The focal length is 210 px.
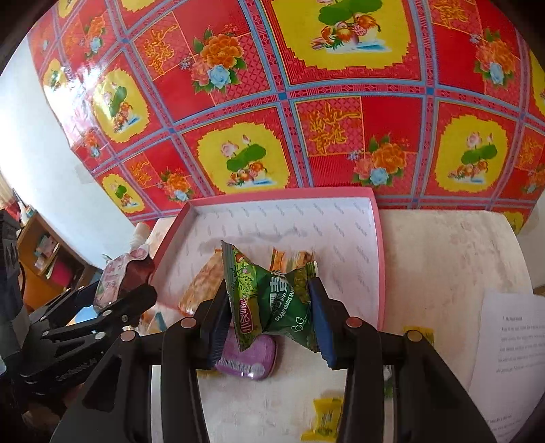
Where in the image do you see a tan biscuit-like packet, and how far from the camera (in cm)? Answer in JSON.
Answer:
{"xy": [204, 283], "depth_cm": 20.7}

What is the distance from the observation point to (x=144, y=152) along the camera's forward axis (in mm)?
257

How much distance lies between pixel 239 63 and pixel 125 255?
0.206m

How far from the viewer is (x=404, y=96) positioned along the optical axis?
0.140 metres

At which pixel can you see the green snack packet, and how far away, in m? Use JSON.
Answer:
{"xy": [273, 300], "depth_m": 0.103}

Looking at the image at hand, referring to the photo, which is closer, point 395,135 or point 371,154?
point 395,135

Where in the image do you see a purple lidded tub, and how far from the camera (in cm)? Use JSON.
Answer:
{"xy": [249, 354], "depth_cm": 16.3}

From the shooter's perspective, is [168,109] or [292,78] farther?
[168,109]

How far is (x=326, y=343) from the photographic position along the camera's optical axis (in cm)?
7.3

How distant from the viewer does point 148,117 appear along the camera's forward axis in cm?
21.1

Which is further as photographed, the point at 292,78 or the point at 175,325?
the point at 292,78

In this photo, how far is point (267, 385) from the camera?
0.501 feet

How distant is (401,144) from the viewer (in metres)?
0.181

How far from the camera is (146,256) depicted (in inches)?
5.92

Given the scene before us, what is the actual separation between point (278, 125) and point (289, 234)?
0.130 meters

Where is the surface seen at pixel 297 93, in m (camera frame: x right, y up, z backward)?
(0.023, 0.130, -0.170)

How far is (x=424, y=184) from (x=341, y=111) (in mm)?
139

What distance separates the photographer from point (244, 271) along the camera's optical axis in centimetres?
10.5

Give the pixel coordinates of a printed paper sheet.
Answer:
(508, 344)

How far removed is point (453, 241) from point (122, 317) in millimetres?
329

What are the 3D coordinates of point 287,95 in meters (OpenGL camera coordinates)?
(0.014, 0.129, -0.174)
